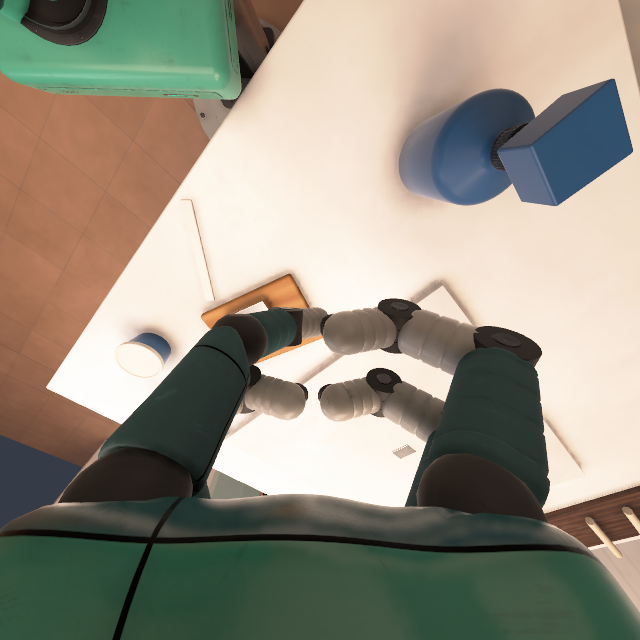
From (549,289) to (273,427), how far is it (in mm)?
765

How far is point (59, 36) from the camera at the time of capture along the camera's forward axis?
0.284 m

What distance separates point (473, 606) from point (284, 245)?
499 mm

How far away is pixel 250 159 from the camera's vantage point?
412 millimetres

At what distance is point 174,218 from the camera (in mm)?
460

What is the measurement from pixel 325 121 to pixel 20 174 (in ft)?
5.648

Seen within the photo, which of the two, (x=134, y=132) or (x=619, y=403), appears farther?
(x=134, y=132)

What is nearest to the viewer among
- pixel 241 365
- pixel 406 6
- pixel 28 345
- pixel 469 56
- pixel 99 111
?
pixel 241 365

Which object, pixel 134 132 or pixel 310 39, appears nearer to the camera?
pixel 310 39

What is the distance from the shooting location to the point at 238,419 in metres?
0.751

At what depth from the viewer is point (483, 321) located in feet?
1.862

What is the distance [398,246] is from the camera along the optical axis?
0.483m

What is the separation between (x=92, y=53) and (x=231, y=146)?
170mm

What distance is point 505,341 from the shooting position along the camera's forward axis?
73 mm

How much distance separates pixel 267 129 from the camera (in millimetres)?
391

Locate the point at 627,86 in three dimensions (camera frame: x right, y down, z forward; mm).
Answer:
(451, -343, 362)

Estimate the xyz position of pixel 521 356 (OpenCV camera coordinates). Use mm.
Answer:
(55, 10, 68)

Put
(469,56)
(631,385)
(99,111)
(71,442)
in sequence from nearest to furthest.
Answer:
(469,56), (631,385), (99,111), (71,442)

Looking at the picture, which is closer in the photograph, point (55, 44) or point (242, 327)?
point (242, 327)

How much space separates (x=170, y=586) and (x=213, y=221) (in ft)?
1.706

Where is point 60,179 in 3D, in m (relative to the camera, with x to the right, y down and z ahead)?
(-1.271, -0.688, 1.209)

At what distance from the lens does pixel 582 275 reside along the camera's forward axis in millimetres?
510

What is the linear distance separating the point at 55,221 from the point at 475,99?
75.13 inches
